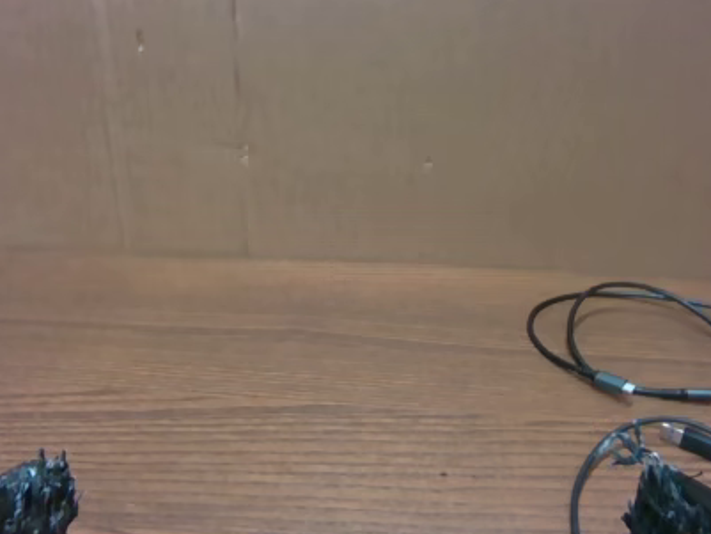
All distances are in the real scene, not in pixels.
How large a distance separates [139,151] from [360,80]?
0.25 m

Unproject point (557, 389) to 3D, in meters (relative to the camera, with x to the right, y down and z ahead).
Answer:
(0.151, 0.091, 0.426)

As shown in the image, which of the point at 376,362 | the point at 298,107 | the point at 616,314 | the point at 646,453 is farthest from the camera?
the point at 298,107

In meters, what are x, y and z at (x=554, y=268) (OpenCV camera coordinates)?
(0.217, 0.002, 0.626)

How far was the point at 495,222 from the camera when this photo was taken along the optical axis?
614mm

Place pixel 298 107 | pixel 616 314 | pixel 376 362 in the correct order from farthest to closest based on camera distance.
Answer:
1. pixel 298 107
2. pixel 616 314
3. pixel 376 362

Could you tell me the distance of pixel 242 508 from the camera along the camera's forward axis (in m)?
0.32

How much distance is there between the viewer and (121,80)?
0.59m

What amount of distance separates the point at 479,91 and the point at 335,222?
199mm

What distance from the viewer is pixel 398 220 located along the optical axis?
2.042 ft

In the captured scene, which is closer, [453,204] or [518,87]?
[518,87]

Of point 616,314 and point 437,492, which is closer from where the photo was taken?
point 437,492

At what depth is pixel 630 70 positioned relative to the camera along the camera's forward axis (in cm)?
54.3

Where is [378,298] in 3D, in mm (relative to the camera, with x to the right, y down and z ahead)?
(23, 31, 561)

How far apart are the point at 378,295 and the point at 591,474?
0.894ft

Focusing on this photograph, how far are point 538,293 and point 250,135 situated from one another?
334mm

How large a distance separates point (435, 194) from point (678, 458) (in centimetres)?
33.9

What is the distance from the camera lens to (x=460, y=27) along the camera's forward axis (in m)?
0.54

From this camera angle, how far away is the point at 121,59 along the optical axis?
583 mm

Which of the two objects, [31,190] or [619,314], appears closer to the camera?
[619,314]

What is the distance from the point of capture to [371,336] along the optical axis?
497 mm

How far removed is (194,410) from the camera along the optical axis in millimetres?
402

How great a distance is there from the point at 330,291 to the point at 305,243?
92 mm
